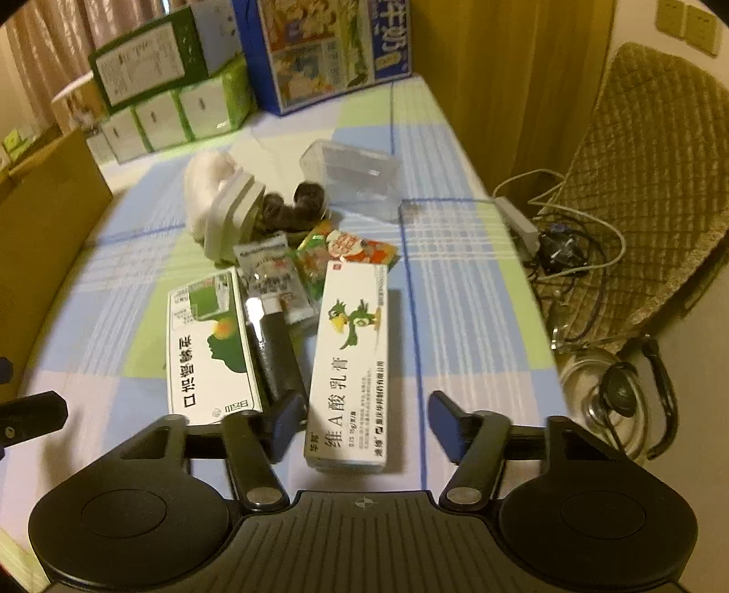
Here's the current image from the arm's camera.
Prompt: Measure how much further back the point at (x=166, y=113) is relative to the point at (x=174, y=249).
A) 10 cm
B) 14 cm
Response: A

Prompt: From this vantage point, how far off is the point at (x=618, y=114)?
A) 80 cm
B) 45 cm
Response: B

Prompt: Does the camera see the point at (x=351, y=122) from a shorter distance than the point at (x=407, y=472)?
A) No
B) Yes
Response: A

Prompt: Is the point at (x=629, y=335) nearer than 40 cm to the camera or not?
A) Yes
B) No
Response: B

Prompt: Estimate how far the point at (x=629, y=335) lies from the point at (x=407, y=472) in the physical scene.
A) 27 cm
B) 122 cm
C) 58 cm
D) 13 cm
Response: C

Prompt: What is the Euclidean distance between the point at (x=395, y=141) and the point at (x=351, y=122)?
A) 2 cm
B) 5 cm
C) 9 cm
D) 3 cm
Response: C

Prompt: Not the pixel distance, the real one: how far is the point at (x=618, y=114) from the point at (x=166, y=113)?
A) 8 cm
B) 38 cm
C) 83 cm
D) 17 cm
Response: C

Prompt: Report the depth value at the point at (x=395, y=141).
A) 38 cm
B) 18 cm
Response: A

